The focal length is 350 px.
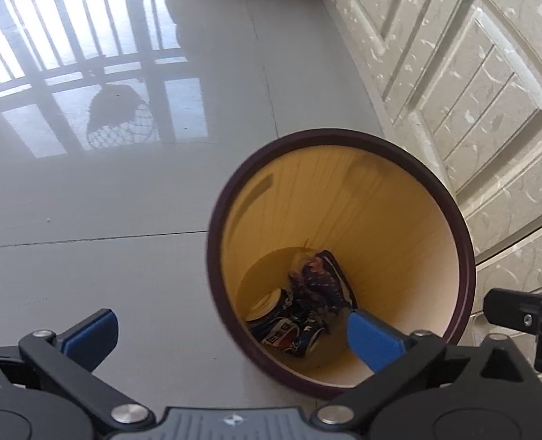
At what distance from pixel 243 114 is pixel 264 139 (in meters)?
0.07

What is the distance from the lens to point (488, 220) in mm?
375

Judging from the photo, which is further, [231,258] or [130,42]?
[130,42]

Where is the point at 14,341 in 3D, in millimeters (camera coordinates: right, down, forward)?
(-420, 201, 436)

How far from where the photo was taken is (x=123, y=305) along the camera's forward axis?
492mm

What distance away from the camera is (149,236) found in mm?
544

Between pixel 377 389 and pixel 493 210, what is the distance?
1.276 feet

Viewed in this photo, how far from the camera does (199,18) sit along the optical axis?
80.1 cm

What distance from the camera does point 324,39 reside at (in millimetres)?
800

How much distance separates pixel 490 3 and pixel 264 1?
73.3cm

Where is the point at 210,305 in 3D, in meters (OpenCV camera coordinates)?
(-0.090, 0.129, 0.510)

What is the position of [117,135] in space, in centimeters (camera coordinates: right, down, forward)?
(-29.6, -16.9, 62.0)

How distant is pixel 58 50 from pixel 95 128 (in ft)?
1.15

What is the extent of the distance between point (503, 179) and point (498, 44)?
6.25 inches

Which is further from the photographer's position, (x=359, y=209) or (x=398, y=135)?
(x=398, y=135)

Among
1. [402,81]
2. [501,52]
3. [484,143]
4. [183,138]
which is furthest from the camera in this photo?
[183,138]

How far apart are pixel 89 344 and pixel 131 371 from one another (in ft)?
1.37

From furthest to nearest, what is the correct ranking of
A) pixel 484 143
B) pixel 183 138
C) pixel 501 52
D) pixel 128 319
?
pixel 183 138
pixel 128 319
pixel 484 143
pixel 501 52

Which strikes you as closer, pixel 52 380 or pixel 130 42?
pixel 52 380

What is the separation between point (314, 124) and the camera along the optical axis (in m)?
0.68

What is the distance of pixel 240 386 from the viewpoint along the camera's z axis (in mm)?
465

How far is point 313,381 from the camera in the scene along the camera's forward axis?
24.2cm

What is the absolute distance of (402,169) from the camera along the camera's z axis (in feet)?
1.12
